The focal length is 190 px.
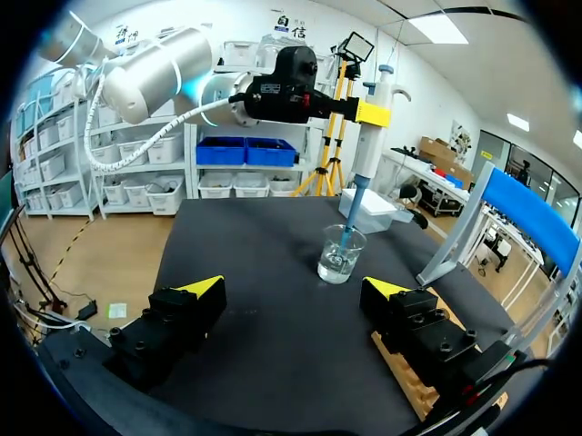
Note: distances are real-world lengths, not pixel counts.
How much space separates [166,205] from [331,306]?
1.652 meters

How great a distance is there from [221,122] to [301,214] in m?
0.298

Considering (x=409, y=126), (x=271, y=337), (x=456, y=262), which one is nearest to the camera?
(x=271, y=337)

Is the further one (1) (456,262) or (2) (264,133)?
(2) (264,133)

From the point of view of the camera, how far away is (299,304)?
25.8 centimetres

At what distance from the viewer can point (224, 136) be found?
6.168ft

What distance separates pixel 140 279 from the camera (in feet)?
3.083

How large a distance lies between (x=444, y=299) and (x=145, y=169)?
2.012 meters

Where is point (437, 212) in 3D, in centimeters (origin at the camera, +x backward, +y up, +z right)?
(-257.0, 0.3, 239.2)

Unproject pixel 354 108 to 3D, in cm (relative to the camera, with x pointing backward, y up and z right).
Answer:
(-17.5, 10.9, 6.2)

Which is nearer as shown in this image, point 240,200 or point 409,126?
point 240,200

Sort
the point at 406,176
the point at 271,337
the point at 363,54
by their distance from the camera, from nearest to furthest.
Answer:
the point at 271,337 < the point at 363,54 < the point at 406,176

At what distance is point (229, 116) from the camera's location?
24.8 cm

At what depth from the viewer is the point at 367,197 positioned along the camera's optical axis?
1.612 ft

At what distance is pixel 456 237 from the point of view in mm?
260

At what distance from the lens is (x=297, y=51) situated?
0.175 m

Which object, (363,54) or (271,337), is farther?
(363,54)

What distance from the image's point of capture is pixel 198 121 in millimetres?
287

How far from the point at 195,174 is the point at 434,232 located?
2.916 m

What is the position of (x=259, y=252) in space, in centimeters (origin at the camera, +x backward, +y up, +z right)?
(-34.8, -7.4, -6.6)

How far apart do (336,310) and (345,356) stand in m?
0.078

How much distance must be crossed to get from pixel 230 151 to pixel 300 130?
0.971 metres

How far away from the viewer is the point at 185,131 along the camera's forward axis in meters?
1.281
